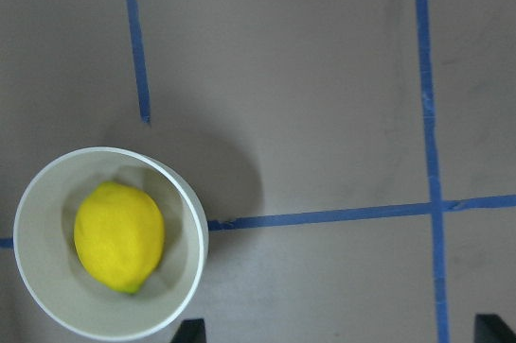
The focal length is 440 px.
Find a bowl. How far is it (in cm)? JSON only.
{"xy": [97, 312], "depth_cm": 36.0}
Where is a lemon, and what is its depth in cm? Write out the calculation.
Location: (118, 229)
Edge pixels: (96, 278), (140, 191)
Apparent span = √((140 - 96)² + (278 - 191)²) = 97 px
Real span ≈ 7.9 cm
Distance from the camera = focal length · real span / apparent span = 440 · 7.9 / 97 = 35.8 cm
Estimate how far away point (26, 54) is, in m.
0.392
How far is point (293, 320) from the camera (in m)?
0.399
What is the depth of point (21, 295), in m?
0.423
